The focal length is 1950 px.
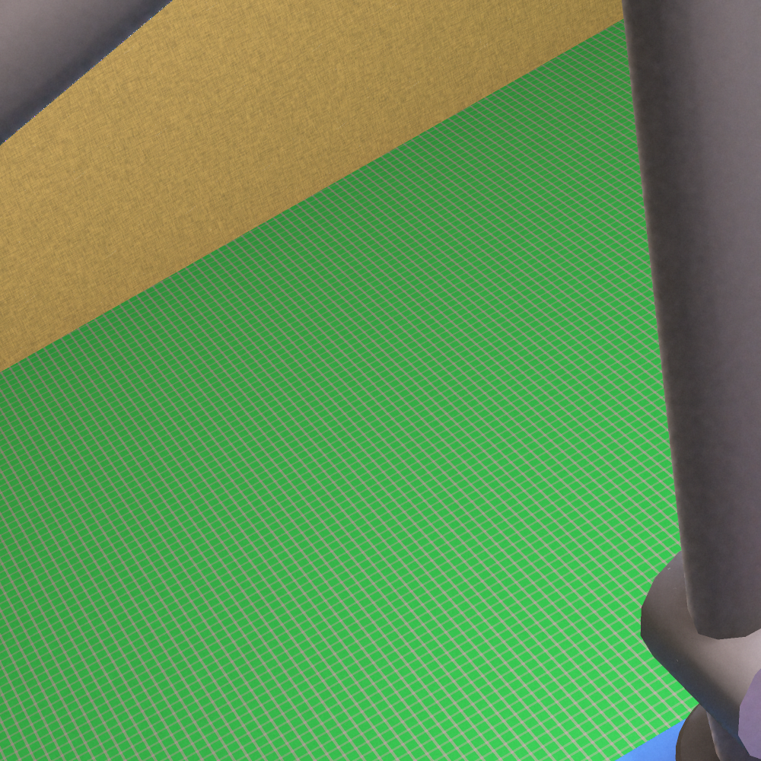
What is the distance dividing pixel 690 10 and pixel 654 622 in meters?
0.429

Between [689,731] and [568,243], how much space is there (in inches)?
84.53

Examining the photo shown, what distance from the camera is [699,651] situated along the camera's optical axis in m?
1.160

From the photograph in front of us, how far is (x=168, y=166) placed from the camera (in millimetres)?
3525

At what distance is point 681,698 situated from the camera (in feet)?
8.146

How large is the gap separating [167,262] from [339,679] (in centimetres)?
117.6

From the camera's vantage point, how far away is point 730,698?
1134 millimetres

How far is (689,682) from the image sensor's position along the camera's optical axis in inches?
46.33

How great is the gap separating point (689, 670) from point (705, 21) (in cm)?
42.7

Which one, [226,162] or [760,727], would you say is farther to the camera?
[226,162]

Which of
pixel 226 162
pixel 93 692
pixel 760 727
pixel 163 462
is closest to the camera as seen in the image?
pixel 760 727

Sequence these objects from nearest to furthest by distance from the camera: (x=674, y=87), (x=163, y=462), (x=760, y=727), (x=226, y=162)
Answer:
1. (x=674, y=87)
2. (x=760, y=727)
3. (x=163, y=462)
4. (x=226, y=162)

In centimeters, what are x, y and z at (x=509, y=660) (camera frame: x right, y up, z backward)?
(17.3, -37.6, -261.4)

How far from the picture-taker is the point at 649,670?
253.5cm

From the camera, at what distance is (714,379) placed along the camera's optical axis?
1.037 meters

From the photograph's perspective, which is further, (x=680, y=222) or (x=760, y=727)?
(x=760, y=727)

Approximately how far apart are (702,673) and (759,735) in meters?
0.048

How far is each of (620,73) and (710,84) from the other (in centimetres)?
288.7

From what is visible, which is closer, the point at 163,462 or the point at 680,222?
the point at 680,222

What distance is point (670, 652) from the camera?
3.899 feet

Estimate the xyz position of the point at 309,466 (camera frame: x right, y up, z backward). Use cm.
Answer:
(-11.2, -13.4, -306.1)

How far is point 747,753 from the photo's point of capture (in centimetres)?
115.3

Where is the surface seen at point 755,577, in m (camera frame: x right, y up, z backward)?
(0.214, -0.112, -1.112)
